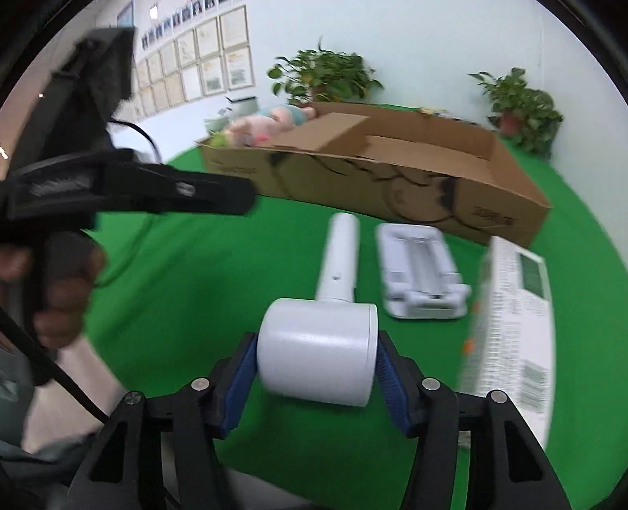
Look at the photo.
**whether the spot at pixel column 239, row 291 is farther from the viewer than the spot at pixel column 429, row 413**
Yep.

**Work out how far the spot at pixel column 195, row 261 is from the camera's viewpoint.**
22.7cm.

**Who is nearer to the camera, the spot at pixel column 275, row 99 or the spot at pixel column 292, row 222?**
The spot at pixel column 292, row 222.

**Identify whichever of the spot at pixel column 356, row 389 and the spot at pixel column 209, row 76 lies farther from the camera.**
The spot at pixel column 209, row 76.

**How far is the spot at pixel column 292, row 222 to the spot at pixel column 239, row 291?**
10.1cm.

